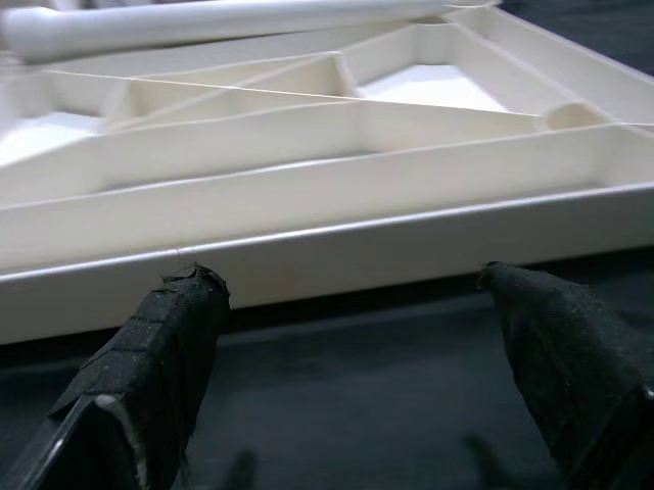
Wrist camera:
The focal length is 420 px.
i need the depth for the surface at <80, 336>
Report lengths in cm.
Roughly 14.8 centimetres
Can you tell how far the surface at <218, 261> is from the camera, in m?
Roughly 0.133 metres
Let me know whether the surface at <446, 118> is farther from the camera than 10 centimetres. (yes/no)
Yes
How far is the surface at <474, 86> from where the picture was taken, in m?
Roughly 0.289 metres
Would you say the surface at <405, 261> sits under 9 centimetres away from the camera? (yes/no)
No
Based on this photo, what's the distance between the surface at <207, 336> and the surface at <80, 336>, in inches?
Roughly 3.5 inches
